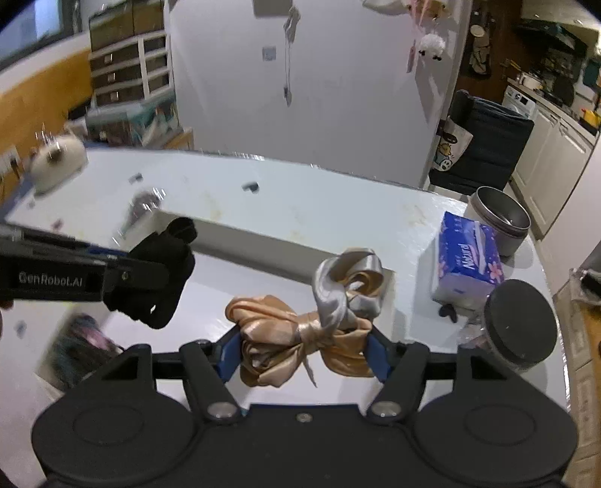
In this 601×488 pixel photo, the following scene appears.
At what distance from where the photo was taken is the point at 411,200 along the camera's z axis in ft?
1.463

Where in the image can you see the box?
(271,236)

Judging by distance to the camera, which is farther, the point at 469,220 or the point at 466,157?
the point at 466,157

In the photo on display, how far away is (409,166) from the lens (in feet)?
3.455

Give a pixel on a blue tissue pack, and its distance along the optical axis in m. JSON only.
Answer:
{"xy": [468, 262], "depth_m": 0.282}

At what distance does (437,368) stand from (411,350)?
1.2 centimetres

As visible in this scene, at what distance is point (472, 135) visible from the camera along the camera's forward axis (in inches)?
34.91

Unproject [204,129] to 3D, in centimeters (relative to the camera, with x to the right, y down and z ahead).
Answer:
(-48.2, -62.4, 115.5)

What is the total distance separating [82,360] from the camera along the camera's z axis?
19.4 centimetres

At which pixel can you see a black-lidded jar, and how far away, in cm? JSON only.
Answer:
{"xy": [520, 322], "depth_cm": 21.0}

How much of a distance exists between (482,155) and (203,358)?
4.080 feet

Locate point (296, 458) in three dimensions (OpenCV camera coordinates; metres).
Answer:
(-0.002, 0.036, 0.042)

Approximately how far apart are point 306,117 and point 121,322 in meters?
1.006

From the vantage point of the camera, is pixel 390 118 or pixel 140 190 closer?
pixel 140 190

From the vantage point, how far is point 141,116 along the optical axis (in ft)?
2.889

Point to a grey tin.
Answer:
(499, 217)

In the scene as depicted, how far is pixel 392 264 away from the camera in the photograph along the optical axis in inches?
13.97

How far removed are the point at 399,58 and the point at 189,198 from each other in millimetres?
844

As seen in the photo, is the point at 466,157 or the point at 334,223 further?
the point at 466,157

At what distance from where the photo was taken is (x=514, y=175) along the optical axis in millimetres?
1897

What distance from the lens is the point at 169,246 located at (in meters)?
0.181
